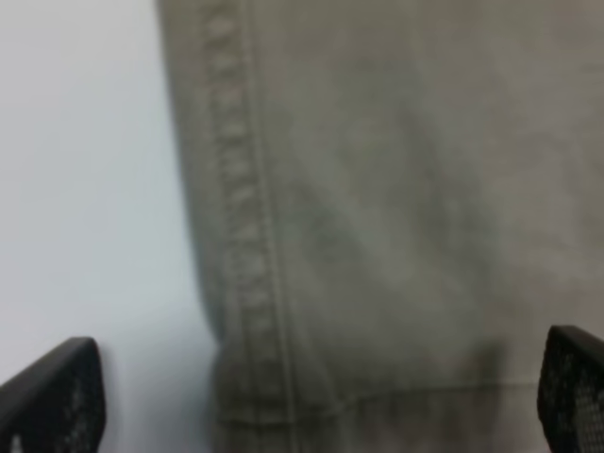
How far off is point (x=400, y=430) from whoever took this picture?
0.138 metres
How far away from the viewer does point (x=112, y=109) sit?
0.118 metres
If I drew a straight line from point (x=306, y=296) to point (x=400, y=430), how long would it be?
0.043 metres
dist point (x=484, y=286) to point (x=356, y=357)?
0.035 metres
Calculate the distance from point (x=251, y=190) to point (x=302, y=394).
0.046 metres
